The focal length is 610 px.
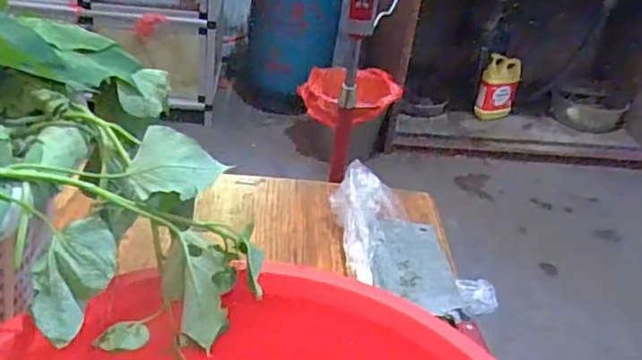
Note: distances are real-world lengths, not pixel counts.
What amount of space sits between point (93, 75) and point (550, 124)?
2034 millimetres

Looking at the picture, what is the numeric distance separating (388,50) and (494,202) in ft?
1.89

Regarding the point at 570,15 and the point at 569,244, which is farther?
the point at 570,15

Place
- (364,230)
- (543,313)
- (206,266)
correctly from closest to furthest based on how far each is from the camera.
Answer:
(206,266)
(364,230)
(543,313)

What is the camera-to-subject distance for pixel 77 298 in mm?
356

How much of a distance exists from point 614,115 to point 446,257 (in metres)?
1.73

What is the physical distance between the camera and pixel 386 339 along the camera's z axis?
44.3cm

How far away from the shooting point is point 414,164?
79.14 inches

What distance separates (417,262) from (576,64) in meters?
1.71

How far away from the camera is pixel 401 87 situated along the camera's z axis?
72.62 inches

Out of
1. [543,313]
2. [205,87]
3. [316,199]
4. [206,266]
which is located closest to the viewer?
[206,266]

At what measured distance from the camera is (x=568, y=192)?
190.3 cm

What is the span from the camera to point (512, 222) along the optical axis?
1773mm

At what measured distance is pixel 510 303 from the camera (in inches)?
58.47

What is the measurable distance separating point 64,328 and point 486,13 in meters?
1.96

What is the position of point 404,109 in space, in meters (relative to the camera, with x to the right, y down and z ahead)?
(0.292, -0.245, 2.120)

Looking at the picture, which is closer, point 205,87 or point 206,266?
point 206,266

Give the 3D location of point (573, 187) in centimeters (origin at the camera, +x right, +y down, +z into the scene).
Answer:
(80.0, 2.4, 192.8)

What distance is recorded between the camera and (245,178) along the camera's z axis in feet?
2.74

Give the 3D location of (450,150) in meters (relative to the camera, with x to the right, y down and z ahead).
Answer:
(0.446, -0.100, 2.092)

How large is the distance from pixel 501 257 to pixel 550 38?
2.884 feet

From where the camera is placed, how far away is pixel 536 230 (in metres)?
1.76
